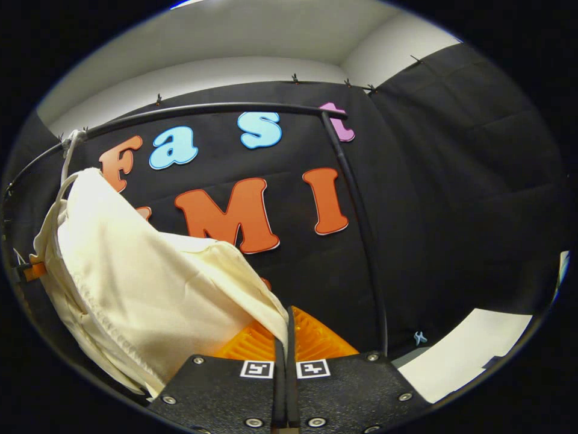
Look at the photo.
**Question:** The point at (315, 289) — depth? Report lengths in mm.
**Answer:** Estimated at 723 mm.

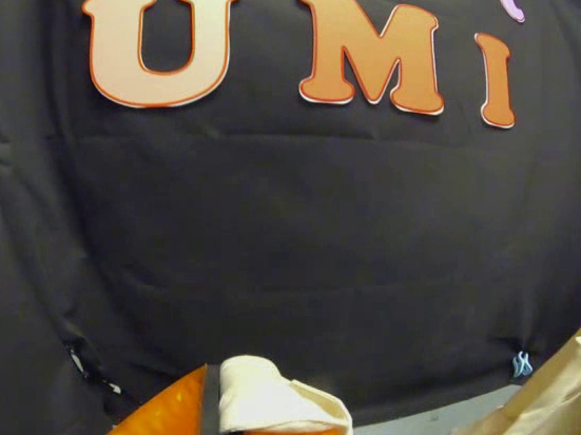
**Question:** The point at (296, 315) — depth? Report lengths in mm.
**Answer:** Estimated at 825 mm.

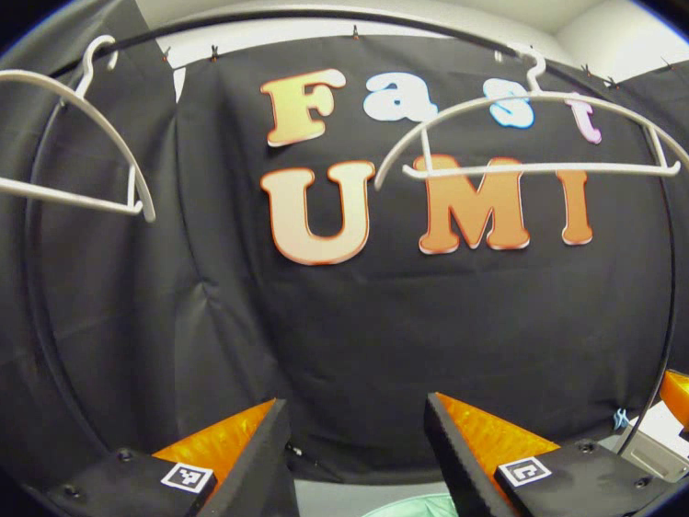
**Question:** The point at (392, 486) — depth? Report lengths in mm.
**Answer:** Estimated at 843 mm.

